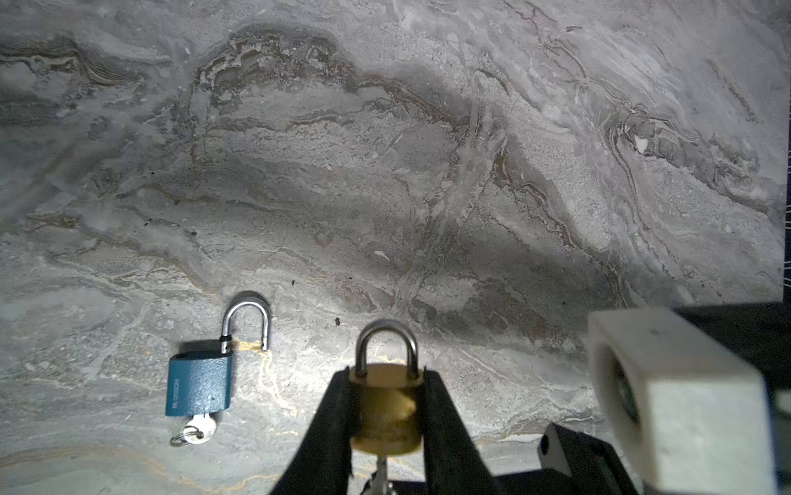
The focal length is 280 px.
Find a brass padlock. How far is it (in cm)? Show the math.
Location: (385, 384)
Endpoints: (354, 388), (420, 388)
Size in pixels = 420 - 354 = 66 px
Physical size ≈ 1.9 cm
Distance from the camera = focal length × physical size / size in pixels = 280 × 1.9 / 66 = 8.1 cm
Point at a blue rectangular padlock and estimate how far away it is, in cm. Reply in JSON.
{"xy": [199, 372], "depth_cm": 18.5}
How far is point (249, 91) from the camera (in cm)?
20.9
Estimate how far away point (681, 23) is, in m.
0.346
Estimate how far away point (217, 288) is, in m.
0.201
